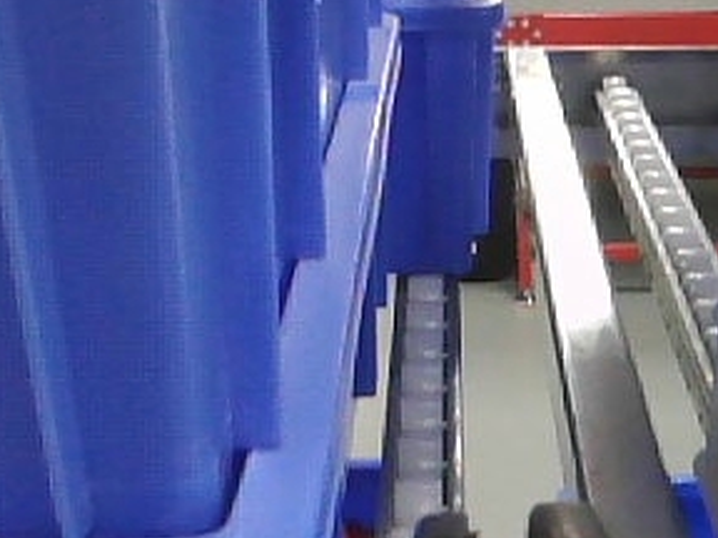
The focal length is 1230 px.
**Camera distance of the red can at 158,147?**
This photo doesn't show any red can.

**What's the distance from my viewpoint to the divider rail at 562,265?**
Roughly 73.7 centimetres

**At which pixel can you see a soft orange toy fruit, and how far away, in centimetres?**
This photo doesn't show any soft orange toy fruit.

